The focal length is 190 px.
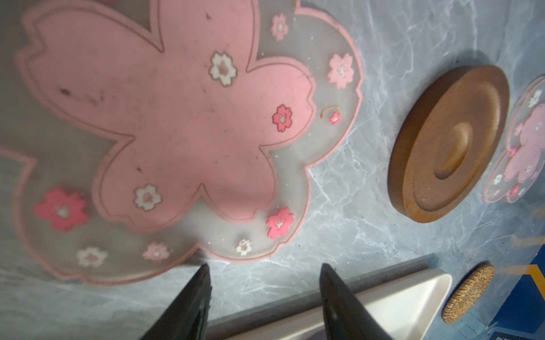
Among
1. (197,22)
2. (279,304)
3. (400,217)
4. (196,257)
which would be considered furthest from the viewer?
(400,217)

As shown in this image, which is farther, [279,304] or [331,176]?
[279,304]

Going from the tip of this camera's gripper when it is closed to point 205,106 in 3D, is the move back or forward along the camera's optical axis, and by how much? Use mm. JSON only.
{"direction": "back", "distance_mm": 17}

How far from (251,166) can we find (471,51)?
162mm

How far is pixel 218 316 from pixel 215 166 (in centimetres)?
9.4

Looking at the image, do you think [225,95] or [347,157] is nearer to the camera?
[225,95]

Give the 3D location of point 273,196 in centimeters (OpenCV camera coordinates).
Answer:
(0.4, 1.5, 10.4)

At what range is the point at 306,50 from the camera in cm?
8.5

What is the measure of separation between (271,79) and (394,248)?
0.586 ft

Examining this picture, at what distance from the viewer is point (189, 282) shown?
0.263ft

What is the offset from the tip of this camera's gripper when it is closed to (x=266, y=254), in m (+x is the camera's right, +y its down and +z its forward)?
(0.001, -0.001, 0.022)

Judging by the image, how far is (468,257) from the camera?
252mm

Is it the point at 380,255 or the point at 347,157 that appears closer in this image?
the point at 347,157

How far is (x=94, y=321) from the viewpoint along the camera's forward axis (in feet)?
0.295

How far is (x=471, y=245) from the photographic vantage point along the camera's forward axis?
240mm

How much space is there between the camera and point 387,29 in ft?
0.316

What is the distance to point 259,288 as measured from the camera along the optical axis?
0.124 meters

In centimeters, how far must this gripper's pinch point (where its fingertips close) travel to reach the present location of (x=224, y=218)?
3.3

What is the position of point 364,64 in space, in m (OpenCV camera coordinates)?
(0.051, -0.049, 0.098)

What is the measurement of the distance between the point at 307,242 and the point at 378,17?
0.123 m

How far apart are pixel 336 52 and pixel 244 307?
0.486 feet

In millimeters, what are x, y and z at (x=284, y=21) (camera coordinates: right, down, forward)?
(8, -55, 77)

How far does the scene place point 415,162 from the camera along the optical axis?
124mm

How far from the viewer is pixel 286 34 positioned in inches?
3.12

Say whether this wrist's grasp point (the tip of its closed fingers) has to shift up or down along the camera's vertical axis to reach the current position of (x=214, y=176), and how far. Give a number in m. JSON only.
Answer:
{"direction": "up", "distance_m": 0.047}

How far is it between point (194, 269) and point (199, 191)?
0.043 metres

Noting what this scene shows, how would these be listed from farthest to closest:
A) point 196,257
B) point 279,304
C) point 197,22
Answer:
point 279,304 > point 196,257 > point 197,22
